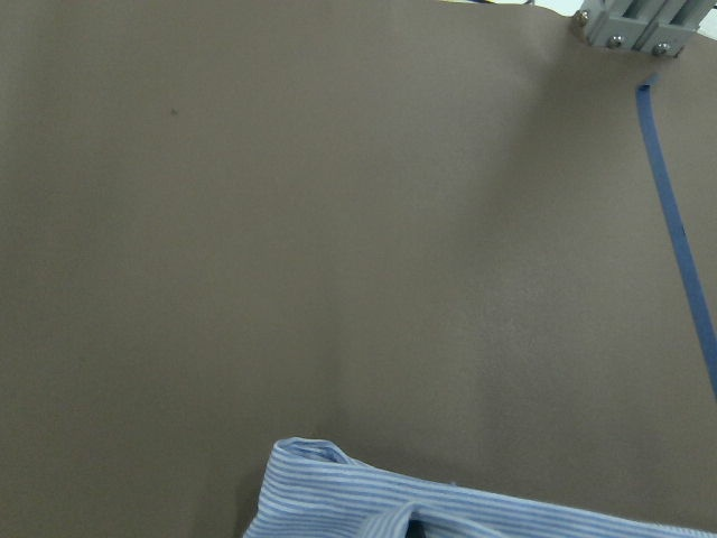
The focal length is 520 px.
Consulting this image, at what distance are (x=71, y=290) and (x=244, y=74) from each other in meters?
0.150

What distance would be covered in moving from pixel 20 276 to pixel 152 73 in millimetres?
130

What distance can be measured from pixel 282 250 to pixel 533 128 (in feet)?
0.550

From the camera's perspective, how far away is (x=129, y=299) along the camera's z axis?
0.230m

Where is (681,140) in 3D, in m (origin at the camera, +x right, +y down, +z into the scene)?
(0.199, -0.081, 0.320)

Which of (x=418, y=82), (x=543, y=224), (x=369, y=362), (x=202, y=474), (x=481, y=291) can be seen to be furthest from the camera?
(x=418, y=82)

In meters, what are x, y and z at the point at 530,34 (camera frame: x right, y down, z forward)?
(0.112, -0.156, 0.341)

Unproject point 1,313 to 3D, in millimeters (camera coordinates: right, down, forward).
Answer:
(-152, 18, 220)

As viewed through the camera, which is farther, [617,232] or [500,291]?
[617,232]

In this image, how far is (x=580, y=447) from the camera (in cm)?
22.9

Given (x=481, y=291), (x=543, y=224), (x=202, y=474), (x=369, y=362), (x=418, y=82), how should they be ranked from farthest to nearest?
(x=418, y=82) → (x=543, y=224) → (x=481, y=291) → (x=369, y=362) → (x=202, y=474)

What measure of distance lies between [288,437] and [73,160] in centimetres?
17.1

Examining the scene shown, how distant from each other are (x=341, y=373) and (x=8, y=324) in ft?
0.466

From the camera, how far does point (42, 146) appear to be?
0.258 m

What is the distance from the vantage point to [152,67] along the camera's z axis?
11.34 inches

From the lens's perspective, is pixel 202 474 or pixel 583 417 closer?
pixel 202 474

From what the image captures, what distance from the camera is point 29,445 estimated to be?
0.657ft

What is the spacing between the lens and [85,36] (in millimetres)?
291

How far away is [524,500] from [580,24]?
0.295 metres

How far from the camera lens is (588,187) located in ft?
0.962

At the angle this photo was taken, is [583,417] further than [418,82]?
No

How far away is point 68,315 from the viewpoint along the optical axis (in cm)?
22.4

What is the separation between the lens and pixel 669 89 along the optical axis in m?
0.337
